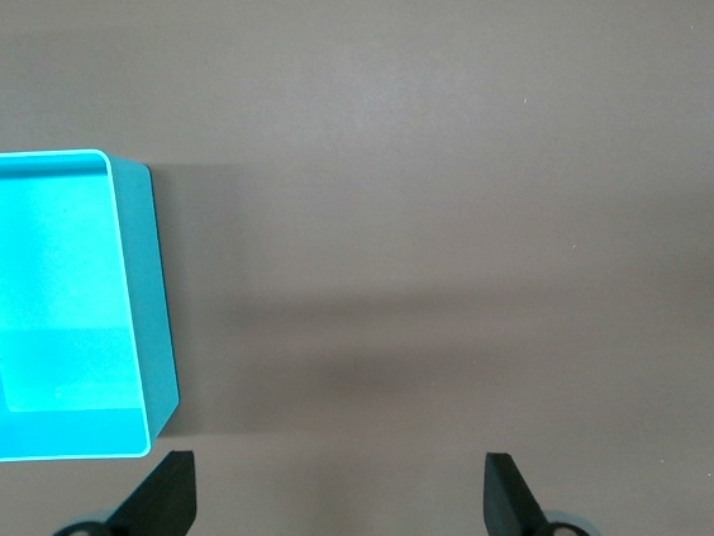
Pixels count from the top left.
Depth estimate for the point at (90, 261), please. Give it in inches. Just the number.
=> 23.2
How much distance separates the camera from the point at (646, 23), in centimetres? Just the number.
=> 52.0
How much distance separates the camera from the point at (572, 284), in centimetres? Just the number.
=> 57.5
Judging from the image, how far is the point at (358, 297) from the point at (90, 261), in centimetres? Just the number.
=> 32.1
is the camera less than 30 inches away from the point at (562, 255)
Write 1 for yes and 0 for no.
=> 1
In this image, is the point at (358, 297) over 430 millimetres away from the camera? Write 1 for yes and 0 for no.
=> 1
